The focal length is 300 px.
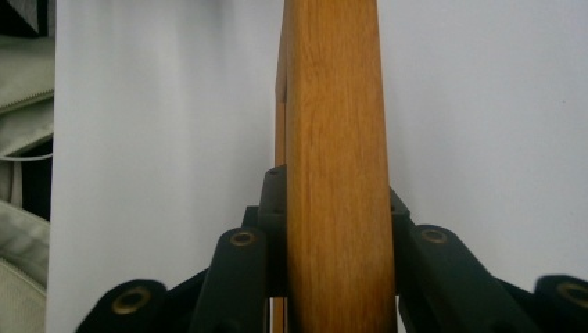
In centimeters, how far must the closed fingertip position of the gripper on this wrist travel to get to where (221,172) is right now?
14.8

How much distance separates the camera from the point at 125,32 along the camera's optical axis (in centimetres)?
26.0

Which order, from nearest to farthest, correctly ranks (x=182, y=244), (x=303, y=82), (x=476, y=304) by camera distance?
(x=476, y=304)
(x=303, y=82)
(x=182, y=244)

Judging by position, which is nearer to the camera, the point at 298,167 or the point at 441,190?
the point at 298,167

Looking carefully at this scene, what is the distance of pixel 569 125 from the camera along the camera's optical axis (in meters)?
0.25

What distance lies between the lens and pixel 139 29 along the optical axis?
0.26 m

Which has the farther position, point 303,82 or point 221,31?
point 221,31

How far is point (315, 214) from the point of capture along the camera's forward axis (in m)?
0.07

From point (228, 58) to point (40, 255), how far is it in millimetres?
251

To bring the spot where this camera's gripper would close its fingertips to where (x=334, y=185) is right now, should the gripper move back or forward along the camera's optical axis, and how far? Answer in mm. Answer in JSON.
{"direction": "back", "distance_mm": 43}

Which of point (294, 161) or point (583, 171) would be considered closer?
point (294, 161)

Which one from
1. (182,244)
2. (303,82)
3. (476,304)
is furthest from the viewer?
(182,244)

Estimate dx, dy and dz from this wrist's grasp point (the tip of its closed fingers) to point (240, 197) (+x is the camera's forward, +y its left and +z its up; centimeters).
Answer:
(12.9, 5.1, -1.9)

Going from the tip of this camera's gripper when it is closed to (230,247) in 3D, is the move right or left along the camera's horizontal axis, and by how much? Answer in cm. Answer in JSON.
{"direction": "left", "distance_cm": 2.4}

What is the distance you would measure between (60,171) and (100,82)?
0.262ft

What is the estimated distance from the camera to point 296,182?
70mm

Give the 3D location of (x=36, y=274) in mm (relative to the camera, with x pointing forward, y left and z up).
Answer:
(274, 235, -99)

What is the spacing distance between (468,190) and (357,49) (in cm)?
21.4

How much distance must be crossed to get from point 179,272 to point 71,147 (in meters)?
0.14

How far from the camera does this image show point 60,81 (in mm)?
253

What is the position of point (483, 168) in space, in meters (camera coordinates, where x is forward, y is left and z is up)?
(0.244, -0.154, -0.002)

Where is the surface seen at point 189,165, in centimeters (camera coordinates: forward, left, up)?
(24.4, 8.4, 0.0)

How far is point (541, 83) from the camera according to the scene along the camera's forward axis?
25.5 cm

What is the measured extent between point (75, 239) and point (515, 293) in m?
0.28

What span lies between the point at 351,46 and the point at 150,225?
0.722ft

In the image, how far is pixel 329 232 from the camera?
2.65 inches

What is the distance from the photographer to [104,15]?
26.2 centimetres
